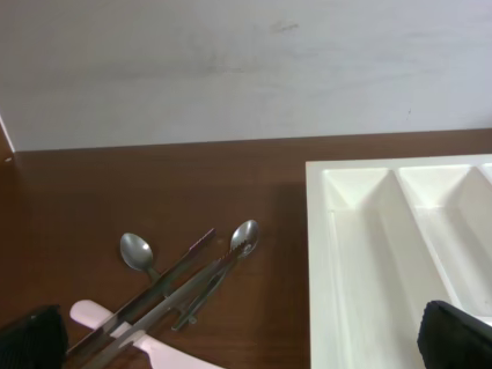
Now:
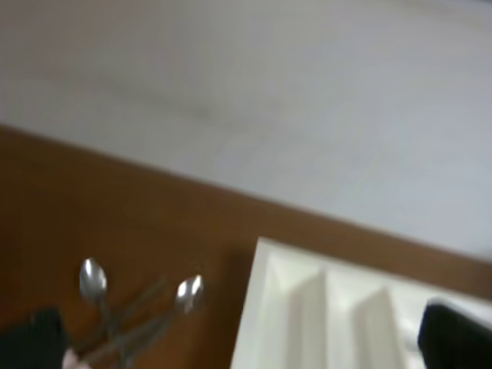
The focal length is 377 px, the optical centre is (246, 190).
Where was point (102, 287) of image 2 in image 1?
[147, 255]
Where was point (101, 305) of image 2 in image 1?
[150, 271]
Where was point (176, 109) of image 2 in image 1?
[181, 70]
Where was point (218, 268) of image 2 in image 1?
[269, 209]
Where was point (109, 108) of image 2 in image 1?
[116, 95]
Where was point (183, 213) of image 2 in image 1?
[219, 170]
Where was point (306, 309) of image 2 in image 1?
[384, 218]
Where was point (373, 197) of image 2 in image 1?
[425, 90]
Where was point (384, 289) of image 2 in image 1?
[475, 168]
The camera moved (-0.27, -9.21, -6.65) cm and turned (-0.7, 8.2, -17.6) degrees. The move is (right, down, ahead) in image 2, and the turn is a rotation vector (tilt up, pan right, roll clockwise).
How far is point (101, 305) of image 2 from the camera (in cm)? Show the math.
Same point in image 1: (150, 271)
Lens distortion: small
With the camera's turn undone = (150, 271) rotated by (0.7, -8.2, 17.6) degrees = (70, 227)
Shift in y = 227 - 305 = -78 px
Pixels from centre = 227 - 190 = 37 px
Depth = (focal length · move down - pixels from centre · move ahead) / shift = (377 · (-9.21) - 37 · (-6.65)) / (-78) = (-3472.17 - (-246.05)) / (-78) = -3226.12 / (-78) = 41.4 cm
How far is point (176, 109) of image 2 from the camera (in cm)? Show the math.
Same point in image 1: (181, 70)
Lens distortion: small
With the camera's turn undone = (181, 70) rotated by (0.7, -8.2, 17.6) degrees = (166, 39)
Shift in y = 39 - 109 = -70 px
Pixels from centre = 39 - 190 = -151 px
Depth = (focal length · move down - pixels from centre · move ahead) / shift = (377 · (-9.21) - (-151) · (-6.65)) / (-70) = (-3472.17 - 1004.15) / (-70) = -4476.32 / (-70) = 63.9 cm
